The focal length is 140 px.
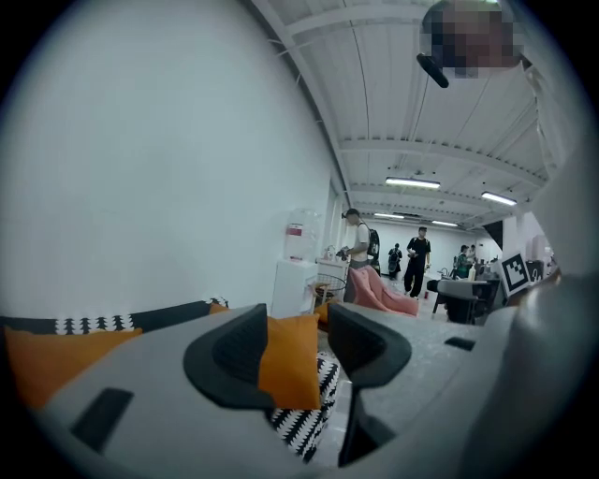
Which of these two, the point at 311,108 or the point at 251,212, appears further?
the point at 311,108

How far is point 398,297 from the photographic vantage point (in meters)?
1.25

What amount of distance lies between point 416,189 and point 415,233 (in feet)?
7.83

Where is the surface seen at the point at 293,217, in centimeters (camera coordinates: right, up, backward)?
(-4.8, 17.8, -124.9)

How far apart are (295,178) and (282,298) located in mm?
1155

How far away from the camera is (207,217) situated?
62.8 cm

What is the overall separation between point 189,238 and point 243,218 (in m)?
0.35

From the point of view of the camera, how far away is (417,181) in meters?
2.29

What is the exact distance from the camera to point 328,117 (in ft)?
5.00

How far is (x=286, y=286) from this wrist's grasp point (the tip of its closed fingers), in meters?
1.12

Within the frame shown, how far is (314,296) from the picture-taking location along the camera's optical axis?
100.5 centimetres

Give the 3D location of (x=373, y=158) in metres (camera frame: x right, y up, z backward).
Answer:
(1.536, 1.616, -2.474)

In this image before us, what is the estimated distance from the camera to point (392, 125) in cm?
154.1

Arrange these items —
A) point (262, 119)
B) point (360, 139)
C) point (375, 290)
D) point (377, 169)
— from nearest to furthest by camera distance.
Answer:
point (262, 119), point (375, 290), point (360, 139), point (377, 169)

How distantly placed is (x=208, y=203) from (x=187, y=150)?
0.27 m

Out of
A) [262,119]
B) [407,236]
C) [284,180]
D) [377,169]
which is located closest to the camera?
[262,119]

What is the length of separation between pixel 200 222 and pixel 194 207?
0.257 ft

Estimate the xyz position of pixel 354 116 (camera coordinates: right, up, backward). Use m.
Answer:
(0.798, 1.744, -1.587)

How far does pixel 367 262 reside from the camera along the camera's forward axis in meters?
1.90

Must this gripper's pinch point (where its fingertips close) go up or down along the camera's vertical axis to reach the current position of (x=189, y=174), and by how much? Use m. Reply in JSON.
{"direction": "up", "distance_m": 0.337}

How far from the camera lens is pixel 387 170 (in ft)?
9.06

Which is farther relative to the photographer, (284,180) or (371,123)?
(371,123)

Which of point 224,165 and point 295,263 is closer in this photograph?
point 224,165

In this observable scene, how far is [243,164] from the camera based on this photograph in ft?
2.56

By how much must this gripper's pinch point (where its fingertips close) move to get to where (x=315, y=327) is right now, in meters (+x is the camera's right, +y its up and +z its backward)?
(0.061, -0.314, -0.402)

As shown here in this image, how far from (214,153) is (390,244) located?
612.4 centimetres

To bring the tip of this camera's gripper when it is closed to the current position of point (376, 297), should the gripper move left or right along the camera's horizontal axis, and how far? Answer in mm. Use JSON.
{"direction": "right", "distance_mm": 848}
